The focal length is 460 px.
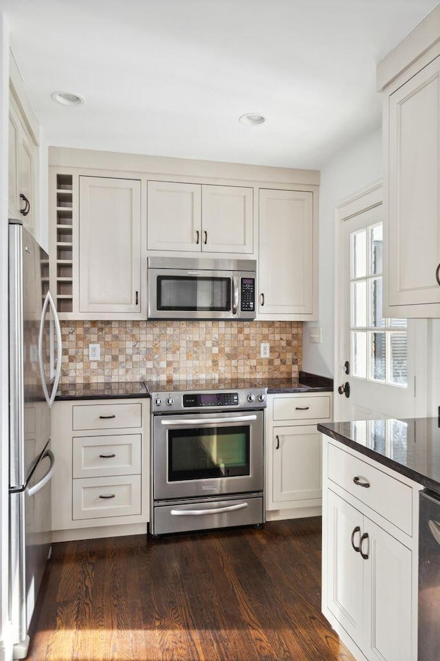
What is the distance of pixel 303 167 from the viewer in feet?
11.0

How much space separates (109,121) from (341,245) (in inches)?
64.5

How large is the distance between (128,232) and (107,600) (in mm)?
2158

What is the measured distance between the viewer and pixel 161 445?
2.87m

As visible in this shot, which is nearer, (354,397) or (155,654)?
(155,654)

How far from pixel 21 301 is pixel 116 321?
1.56 metres

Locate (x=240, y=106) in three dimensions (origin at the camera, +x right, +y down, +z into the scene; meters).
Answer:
(0.11, -1.16, 2.39)

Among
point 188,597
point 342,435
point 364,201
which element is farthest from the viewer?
point 364,201

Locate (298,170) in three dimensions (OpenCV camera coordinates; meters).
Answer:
(0.57, -1.17, 3.39)

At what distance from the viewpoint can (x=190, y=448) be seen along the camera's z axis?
9.61 ft

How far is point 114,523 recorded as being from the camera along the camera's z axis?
2.85 meters

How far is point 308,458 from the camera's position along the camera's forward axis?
316cm

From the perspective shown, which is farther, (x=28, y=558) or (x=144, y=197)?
(x=144, y=197)

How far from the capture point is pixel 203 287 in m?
3.16

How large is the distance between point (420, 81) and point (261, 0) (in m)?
0.67

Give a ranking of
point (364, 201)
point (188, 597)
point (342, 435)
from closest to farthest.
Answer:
point (342, 435), point (188, 597), point (364, 201)

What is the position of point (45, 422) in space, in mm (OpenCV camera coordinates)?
(-901, 474, 2379)

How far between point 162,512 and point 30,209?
1944 mm

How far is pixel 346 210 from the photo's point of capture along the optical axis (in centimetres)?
302

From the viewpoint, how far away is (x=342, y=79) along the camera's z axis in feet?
6.95

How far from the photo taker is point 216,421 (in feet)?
9.72

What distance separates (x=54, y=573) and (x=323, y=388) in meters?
1.96

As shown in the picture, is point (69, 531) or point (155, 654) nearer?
point (155, 654)
